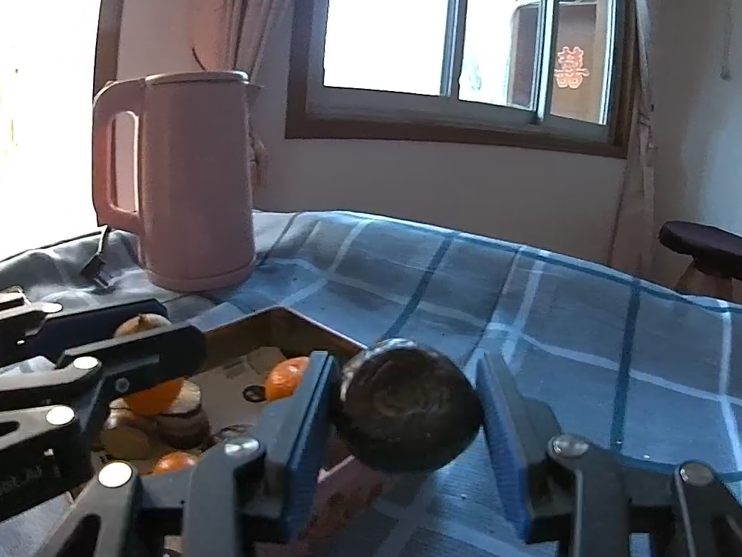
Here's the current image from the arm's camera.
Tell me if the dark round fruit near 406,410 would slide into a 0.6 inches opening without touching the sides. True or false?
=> false
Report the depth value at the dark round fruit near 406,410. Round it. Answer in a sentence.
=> In this image, the depth of the dark round fruit near 406,410 is roughly 4 inches.
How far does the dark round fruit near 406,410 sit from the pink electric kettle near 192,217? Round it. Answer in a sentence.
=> The estimated distance from the dark round fruit near 406,410 to the pink electric kettle near 192,217 is 15 inches.
